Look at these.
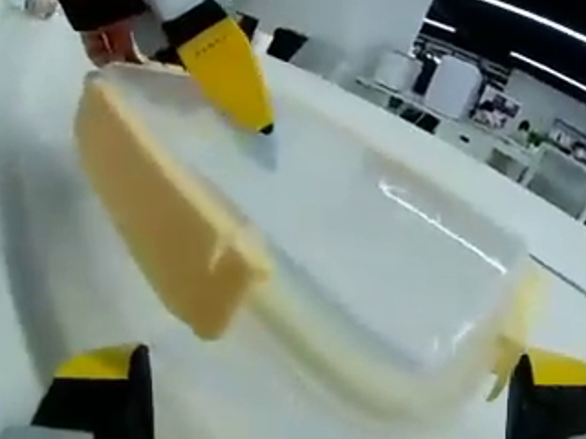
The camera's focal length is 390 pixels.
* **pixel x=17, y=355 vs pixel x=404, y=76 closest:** pixel x=17, y=355
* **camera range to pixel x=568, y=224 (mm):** 709
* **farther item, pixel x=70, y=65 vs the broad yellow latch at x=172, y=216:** pixel x=70, y=65
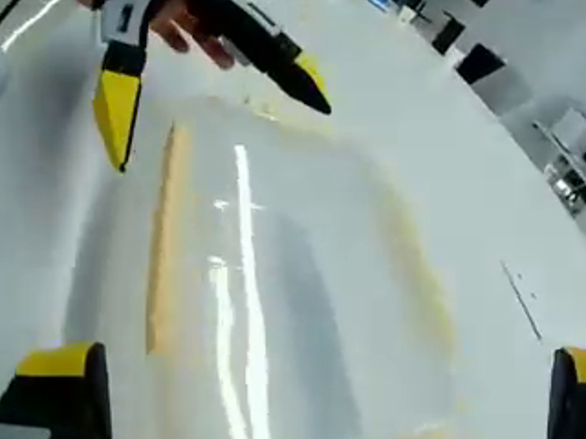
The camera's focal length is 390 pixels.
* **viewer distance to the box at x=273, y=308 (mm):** 245
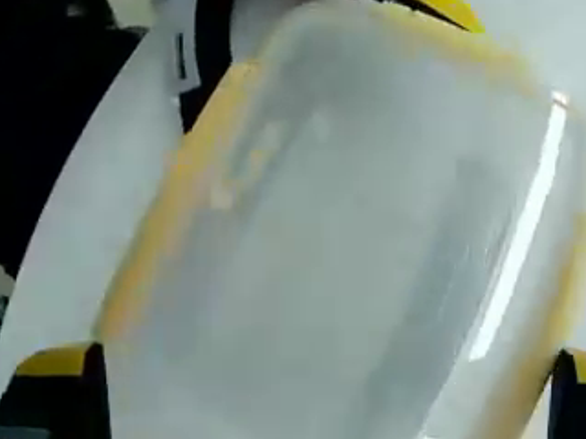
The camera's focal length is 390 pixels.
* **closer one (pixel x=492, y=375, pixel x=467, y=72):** pixel x=492, y=375
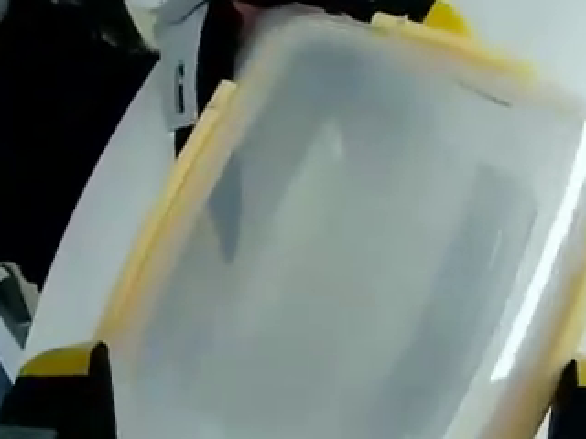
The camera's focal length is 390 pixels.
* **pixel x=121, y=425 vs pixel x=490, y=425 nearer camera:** pixel x=490, y=425
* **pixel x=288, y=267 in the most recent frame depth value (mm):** 199
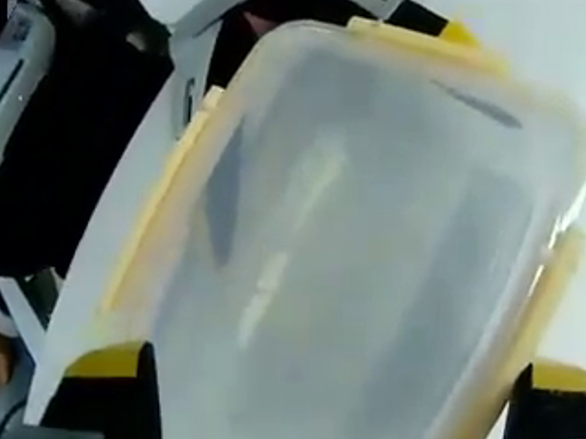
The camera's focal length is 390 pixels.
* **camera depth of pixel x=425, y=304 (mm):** 179
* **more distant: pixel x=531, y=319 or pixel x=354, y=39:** pixel x=354, y=39
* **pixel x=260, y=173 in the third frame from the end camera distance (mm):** 211
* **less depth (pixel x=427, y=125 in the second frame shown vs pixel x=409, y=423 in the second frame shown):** pixel x=409, y=423 in the second frame shown
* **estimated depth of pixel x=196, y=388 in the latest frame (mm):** 214
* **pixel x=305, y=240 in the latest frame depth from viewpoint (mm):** 212
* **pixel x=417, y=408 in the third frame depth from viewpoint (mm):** 173
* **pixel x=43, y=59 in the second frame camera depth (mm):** 269
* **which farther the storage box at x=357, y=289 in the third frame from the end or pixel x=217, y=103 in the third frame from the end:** storage box at x=357, y=289 in the third frame from the end
